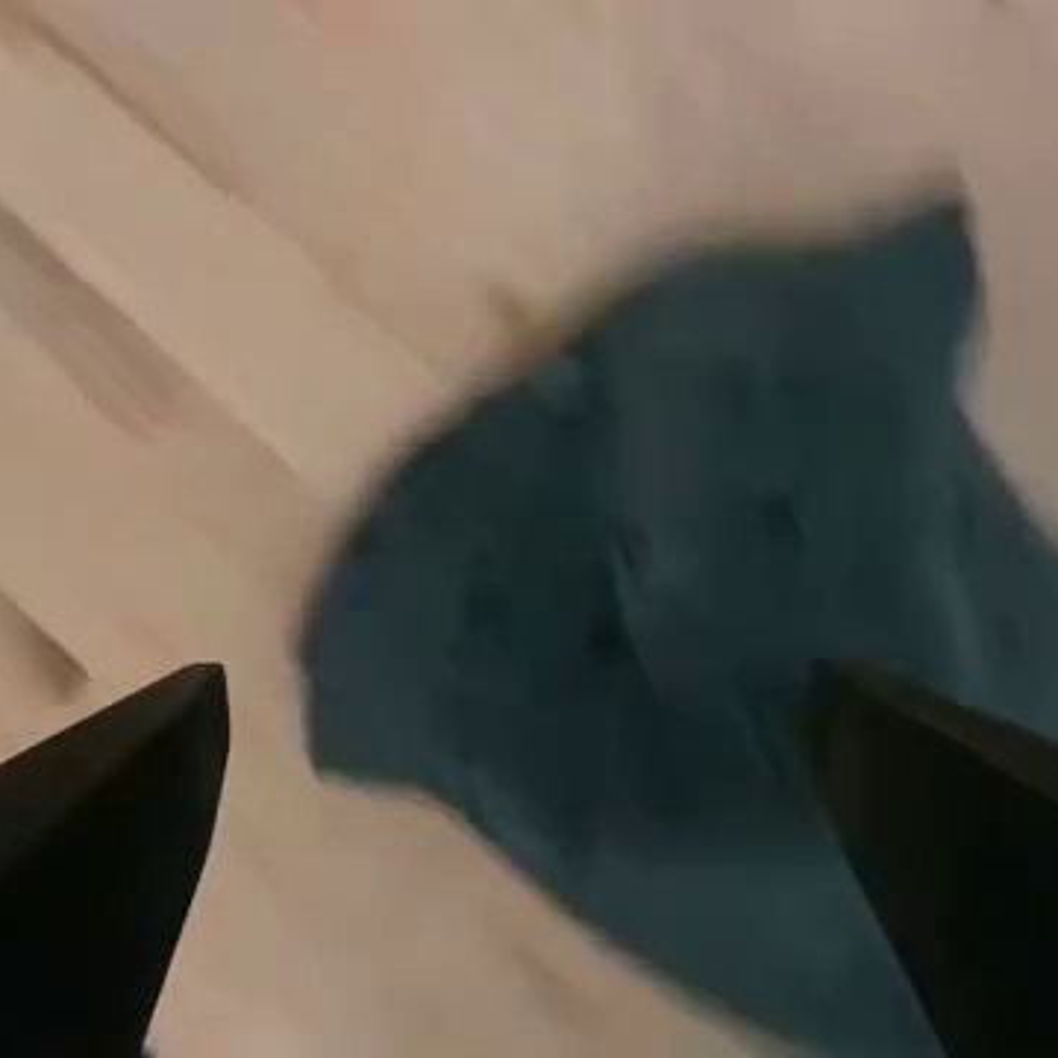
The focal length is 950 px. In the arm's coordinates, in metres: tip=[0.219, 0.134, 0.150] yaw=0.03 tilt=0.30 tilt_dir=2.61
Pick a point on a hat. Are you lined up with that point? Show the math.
Hat: pixel (742, 648)
Where the gripper would land: (601, 499)
Error right in the picture: about 0.036 m
Error up in the picture: about -0.033 m
Picture right, in the arm's axes = (cos(yaw), sin(yaw)) = (cos(0.03), sin(0.03)) = (1.000, 0.030)
Picture up, in the arm's axes = (-sin(yaw), cos(yaw)) = (-0.030, 1.000)
Move = error right * picture right + error up * picture up = 0.036 * (1.000, 0.030) + (-0.033) * (-0.030, 1.000) = (0.037, -0.032) m
Goal = tip + move = (0.219, 0.134) + (0.037, -0.032) = (0.256, 0.102) m
Distance to move = sqrt(0.037^2 + (-0.032)^2) = 0.049 m
Lined up (within 0.02 m)? 0.049 >= 0.02, so no
